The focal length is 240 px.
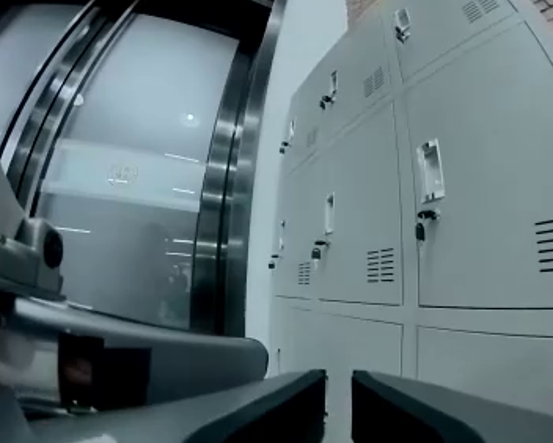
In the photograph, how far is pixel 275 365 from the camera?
0.729 m

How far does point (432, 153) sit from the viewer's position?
327 millimetres

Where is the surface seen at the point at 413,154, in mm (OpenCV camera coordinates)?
(231, -124, 364)

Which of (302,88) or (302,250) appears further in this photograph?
(302,88)

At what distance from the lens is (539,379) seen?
11.5cm

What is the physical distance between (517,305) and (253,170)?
0.915m

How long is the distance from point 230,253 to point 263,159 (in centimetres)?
40.2

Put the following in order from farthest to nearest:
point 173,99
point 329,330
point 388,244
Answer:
point 173,99, point 329,330, point 388,244

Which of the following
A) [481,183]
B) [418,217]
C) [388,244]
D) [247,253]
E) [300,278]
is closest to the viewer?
[481,183]

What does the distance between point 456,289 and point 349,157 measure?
393mm

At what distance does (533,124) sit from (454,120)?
12.5 cm

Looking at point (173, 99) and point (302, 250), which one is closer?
point (302, 250)

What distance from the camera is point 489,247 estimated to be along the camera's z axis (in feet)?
0.705

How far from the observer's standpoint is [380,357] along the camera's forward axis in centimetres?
33.9

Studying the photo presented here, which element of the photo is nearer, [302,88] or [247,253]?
[247,253]

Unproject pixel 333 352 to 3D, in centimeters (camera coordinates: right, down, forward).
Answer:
(11.7, 29.0, 46.4)

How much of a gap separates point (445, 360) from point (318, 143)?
0.657 metres

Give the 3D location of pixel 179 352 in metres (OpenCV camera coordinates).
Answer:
(-0.036, 0.044, 0.076)

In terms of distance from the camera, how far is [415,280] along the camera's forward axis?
31.2cm

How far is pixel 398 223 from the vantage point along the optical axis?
1.211 feet

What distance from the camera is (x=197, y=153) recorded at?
1125 mm

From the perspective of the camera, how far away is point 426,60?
14.42 inches

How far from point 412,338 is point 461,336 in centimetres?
8.4
